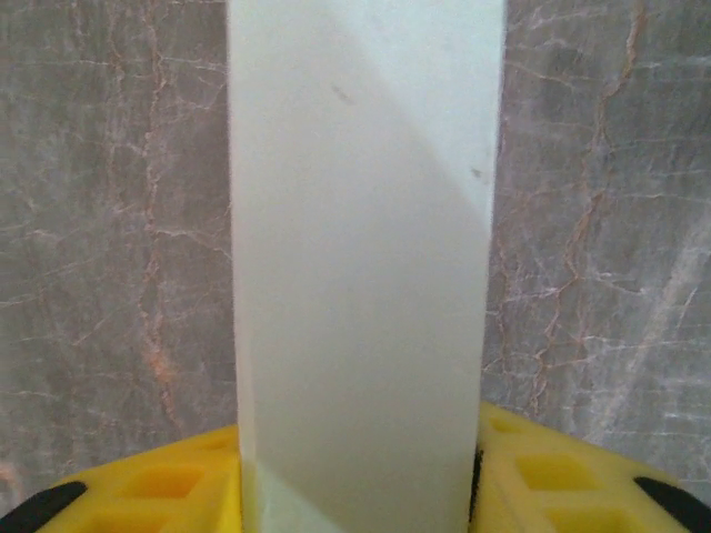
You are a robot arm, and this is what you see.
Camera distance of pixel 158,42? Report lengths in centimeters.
Pixel 158,42 sits about 17.6 cm away.

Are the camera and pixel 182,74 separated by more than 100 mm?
yep

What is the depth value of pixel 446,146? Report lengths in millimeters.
Maybe 62 mm.

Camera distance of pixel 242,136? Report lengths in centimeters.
Pixel 242,136 sits about 6.1 cm away.

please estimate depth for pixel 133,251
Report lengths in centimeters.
Around 19.2 cm.

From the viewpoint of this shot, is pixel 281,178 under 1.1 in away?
nope

